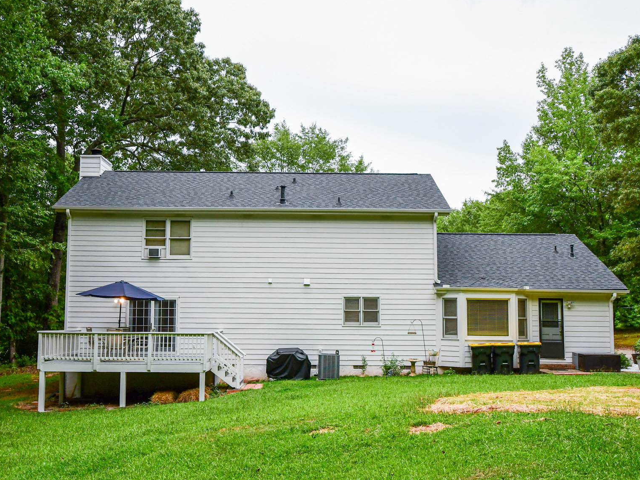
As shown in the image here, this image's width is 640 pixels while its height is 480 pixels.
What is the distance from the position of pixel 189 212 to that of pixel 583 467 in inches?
464

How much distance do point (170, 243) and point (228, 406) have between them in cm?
611

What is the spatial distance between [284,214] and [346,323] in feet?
12.2

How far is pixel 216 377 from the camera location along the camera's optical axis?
13.5 meters

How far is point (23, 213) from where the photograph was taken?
1692 cm

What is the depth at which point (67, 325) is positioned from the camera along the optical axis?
44.8ft

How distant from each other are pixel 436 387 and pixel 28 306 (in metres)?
18.8

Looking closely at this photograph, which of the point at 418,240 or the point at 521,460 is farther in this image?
the point at 418,240

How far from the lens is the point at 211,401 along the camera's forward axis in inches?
423

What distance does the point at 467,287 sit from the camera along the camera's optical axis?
14319 mm

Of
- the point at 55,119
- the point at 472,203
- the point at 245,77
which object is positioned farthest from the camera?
the point at 472,203

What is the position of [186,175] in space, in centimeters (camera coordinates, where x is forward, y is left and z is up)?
(1643, 448, 217)

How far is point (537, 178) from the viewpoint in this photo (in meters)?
29.7

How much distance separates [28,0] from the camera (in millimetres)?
12907

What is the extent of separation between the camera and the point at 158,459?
6372 millimetres

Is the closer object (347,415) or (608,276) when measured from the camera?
(347,415)

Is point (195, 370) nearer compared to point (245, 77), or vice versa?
point (195, 370)

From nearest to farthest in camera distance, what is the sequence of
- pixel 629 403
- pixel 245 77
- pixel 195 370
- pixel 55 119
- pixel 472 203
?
pixel 629 403, pixel 195 370, pixel 55 119, pixel 245 77, pixel 472 203

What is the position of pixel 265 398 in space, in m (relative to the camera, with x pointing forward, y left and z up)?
(10.60, 1.19, -3.43)

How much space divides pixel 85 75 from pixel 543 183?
80.2 feet

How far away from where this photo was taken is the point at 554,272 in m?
15.2

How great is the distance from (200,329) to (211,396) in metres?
2.68

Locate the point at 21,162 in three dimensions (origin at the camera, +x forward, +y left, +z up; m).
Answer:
(16.74, 10.26, 2.66)
